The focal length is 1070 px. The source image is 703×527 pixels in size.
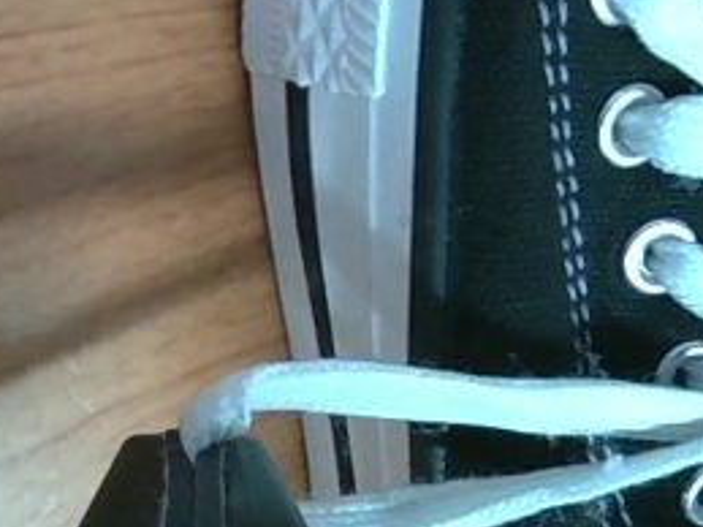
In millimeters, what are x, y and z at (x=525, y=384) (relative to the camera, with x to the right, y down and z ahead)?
(18, 12, 119)

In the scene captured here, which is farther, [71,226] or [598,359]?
[598,359]

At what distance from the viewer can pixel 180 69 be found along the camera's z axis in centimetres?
12.1

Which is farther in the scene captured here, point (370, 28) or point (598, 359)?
point (598, 359)

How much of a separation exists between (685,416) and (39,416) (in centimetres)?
7.3

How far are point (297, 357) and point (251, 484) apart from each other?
5.5cm

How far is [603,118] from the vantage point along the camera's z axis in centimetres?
12.2

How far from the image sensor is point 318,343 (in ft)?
0.436

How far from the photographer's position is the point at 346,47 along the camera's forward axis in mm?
115

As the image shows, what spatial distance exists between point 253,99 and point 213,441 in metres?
0.050

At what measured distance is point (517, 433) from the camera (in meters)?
0.123

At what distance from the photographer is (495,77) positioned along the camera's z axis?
0.113 m

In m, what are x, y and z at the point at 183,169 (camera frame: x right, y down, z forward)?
(-0.020, -0.011, 0.123)

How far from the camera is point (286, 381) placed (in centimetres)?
9.9

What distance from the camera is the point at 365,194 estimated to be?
4.68 inches

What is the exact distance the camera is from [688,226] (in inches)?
5.18

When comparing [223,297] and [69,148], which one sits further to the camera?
[223,297]

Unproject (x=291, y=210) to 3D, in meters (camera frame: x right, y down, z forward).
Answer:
(-0.007, -0.006, 0.127)

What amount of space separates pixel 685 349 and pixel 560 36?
1.73 inches

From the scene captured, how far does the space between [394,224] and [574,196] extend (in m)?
0.021

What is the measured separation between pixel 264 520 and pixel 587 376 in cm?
6.5
